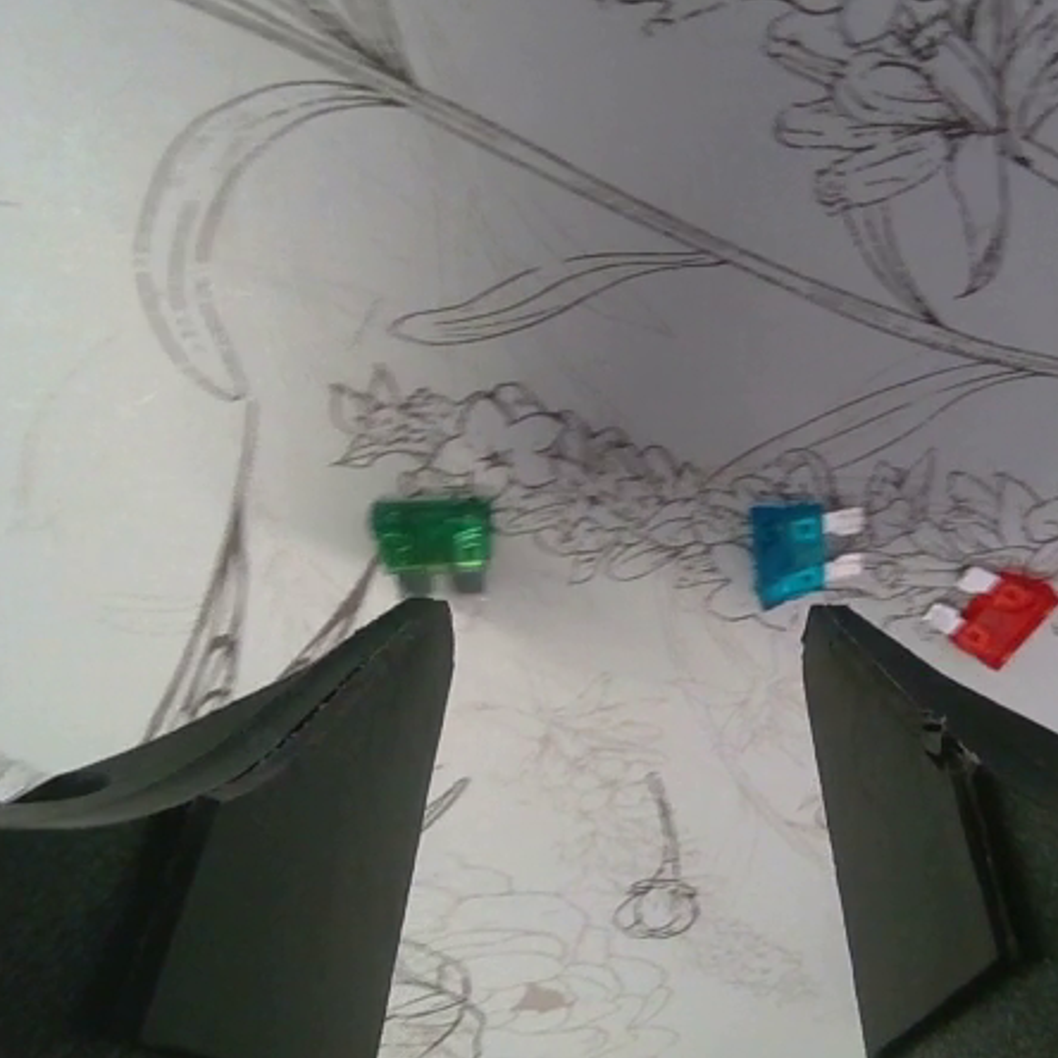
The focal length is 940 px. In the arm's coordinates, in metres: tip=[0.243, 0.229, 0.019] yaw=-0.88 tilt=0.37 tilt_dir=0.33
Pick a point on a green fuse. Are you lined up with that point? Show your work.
Green fuse: pixel (430, 534)
Where the gripper would land: (598, 579)
Gap right in the image ~ -0.027 m
Gap up in the image ~ 0.012 m
Image right, in the arm's axes = (cos(yaw), sin(yaw)) = (cos(-0.88), sin(-0.88)) = (0.637, -0.771)
Image up, in the arm's axes = (-sin(yaw), cos(yaw)) = (0.771, 0.637)
Move = gap right * image right + gap up * image up = -0.027 * (0.637, -0.771) + 0.012 * (0.771, 0.637) = (-0.008, 0.028) m
New position = tip + move = (0.243, 0.229) + (-0.008, 0.028) = (0.235, 0.257) m
Distance to move = sqrt((-0.008)**2 + 0.028**2) = 0.029 m
Lined up (within 0.02 m)? 0.029 >= 0.02, so no
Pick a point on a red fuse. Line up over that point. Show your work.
Red fuse: pixel (1011, 606)
Where the gripper would land: (598, 579)
Gap right in the image ~ 0.075 m
Gap up in the image ~ -0.010 m
Image right, in the arm's axes = (cos(yaw), sin(yaw)) = (cos(-0.88), sin(-0.88)) = (0.637, -0.771)
Image up, in the arm's axes = (-sin(yaw), cos(yaw)) = (0.771, 0.637)
Move = gap right * image right + gap up * image up = 0.075 * (0.637, -0.771) + (-0.010) * (0.771, 0.637) = (0.040, -0.064) m
New position = tip + move = (0.243, 0.229) + (0.040, -0.064) = (0.283, 0.165) m
Distance to move = sqrt(0.040**2 + (-0.064)**2) = 0.075 m
Lined up to begin with (within 0.02 m)? 0.075 >= 0.02, so no
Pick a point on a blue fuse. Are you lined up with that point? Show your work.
Blue fuse: pixel (789, 534)
Where the gripper would land: (598, 579)
Gap right in the image ~ 0.032 m
Gap up in the image ~ 0.009 m
Image right, in the arm's axes = (cos(yaw), sin(yaw)) = (cos(-0.88), sin(-0.88)) = (0.637, -0.771)
Image up, in the arm's axes = (-sin(yaw), cos(yaw)) = (0.771, 0.637)
Move = gap right * image right + gap up * image up = 0.032 * (0.637, -0.771) + 0.009 * (0.771, 0.637) = (0.027, -0.019) m
New position = tip + move = (0.243, 0.229) + (0.027, -0.019) = (0.270, 0.210) m
Distance to move = sqrt(0.027**2 + (-0.019)**2) = 0.033 m
Lined up (within 0.02 m)? 0.033 >= 0.02, so no
